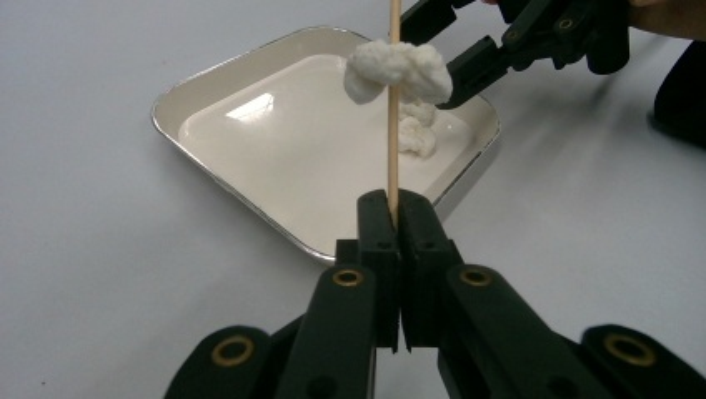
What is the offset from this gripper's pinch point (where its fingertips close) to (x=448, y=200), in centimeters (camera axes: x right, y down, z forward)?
(4.0, -0.7, 7.5)

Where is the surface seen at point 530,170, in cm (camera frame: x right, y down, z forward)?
(10.3, -1.7, 21.0)

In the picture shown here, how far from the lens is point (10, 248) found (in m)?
0.147

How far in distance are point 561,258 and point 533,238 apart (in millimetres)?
15

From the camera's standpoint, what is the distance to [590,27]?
0.162 m

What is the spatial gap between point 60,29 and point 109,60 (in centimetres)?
5.7

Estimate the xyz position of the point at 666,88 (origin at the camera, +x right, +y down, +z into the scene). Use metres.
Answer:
(0.211, -0.075, 0.242)

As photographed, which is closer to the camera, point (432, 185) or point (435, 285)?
point (435, 285)

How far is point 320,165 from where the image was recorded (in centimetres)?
19.3

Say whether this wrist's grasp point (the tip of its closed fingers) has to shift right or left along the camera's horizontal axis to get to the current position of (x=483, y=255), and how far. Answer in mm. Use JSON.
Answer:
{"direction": "right", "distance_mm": 52}

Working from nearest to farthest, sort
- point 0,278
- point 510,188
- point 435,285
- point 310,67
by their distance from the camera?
point 435,285 < point 0,278 < point 510,188 < point 310,67

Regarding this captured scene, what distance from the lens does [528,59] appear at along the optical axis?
0.172 m

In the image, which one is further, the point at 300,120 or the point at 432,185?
the point at 300,120

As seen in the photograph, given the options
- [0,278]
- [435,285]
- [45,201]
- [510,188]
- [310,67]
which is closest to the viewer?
[435,285]

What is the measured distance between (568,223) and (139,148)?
0.228 m

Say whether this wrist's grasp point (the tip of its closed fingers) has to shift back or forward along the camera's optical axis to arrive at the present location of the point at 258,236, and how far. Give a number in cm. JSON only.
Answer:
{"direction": "forward", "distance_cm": 4.9}

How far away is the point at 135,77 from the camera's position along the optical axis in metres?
0.227

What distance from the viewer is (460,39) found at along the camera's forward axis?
1.006 feet

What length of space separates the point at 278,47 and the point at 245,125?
0.067 meters

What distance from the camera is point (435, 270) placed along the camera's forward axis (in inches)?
2.86

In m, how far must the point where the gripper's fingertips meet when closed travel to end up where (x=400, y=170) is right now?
0.087

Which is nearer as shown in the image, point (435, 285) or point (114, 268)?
point (435, 285)

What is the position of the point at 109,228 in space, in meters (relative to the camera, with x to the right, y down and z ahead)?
(-0.107, 0.013, 0.158)

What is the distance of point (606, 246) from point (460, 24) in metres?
0.236

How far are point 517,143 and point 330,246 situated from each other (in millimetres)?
140

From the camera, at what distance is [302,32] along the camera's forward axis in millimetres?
246

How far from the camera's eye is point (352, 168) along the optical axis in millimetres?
193
